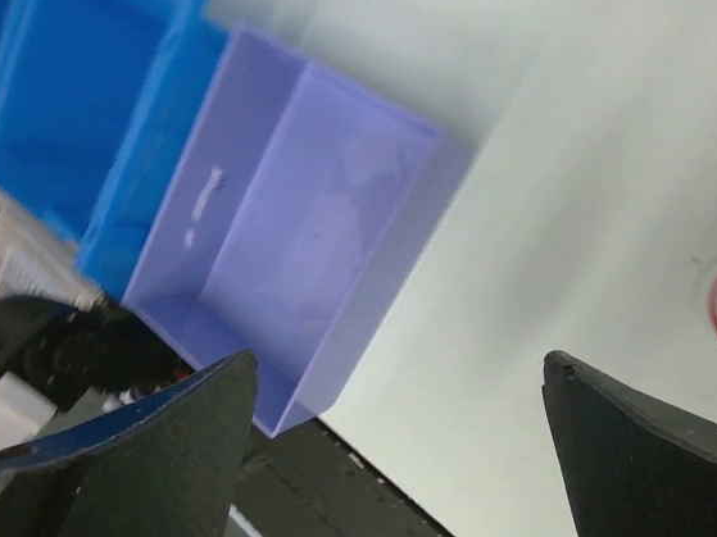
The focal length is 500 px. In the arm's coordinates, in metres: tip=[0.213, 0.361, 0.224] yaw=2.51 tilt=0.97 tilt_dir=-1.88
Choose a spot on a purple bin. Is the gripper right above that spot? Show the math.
Purple bin: pixel (312, 190)
Going straight down, the gripper lands at: (531, 332)
Gap right in the image ~ -0.166 m
Gap up in the image ~ 0.110 m
Image right, in the arm's axes = (cos(yaw), sin(yaw)) = (cos(2.51), sin(2.51)) = (-0.807, 0.590)
Image up, in the arm's axes = (-sin(yaw), cos(yaw)) = (-0.590, -0.807)
Move = gap right * image right + gap up * image up = -0.166 * (-0.807, 0.590) + 0.110 * (-0.590, -0.807) = (0.069, -0.187) m
Target = tip + move = (0.213, 0.361) + (0.069, -0.187) = (0.282, 0.174) m
Distance to move = sqrt(0.069**2 + (-0.187)**2) = 0.199 m
Lined up (within 0.02 m)? 0.199 >= 0.02, so no
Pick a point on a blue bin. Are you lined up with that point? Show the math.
Blue bin: pixel (98, 78)
Going straight down, the gripper lands at: (531, 332)
Gap right in the image ~ -0.338 m
Gap up in the image ~ 0.209 m
Image right, in the arm's axes = (cos(yaw), sin(yaw)) = (cos(2.51), sin(2.51)) = (-0.807, 0.590)
Image up, in the arm's axes = (-sin(yaw), cos(yaw)) = (-0.590, -0.807)
Move = gap right * image right + gap up * image up = -0.338 * (-0.807, 0.590) + 0.209 * (-0.590, -0.807) = (0.149, -0.368) m
Target = tip + move = (0.213, 0.361) + (0.149, -0.368) = (0.362, -0.007) m
Distance to move = sqrt(0.149**2 + (-0.368)**2) = 0.397 m
Lined up (within 0.02 m)? 0.397 >= 0.02, so no
